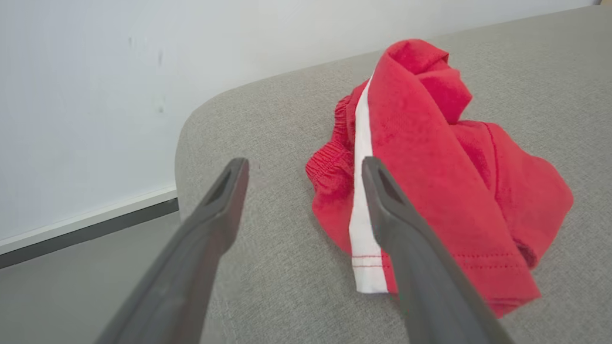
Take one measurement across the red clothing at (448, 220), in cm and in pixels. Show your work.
Real size: about 16.6 cm
Opposite edges: (338, 102), (525, 302)
Size in pixels = sqrt((525 - 338)^2 + (302 - 102)^2) = 274 px
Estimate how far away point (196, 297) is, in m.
0.07
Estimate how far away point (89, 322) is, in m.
0.47
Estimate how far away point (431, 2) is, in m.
0.56
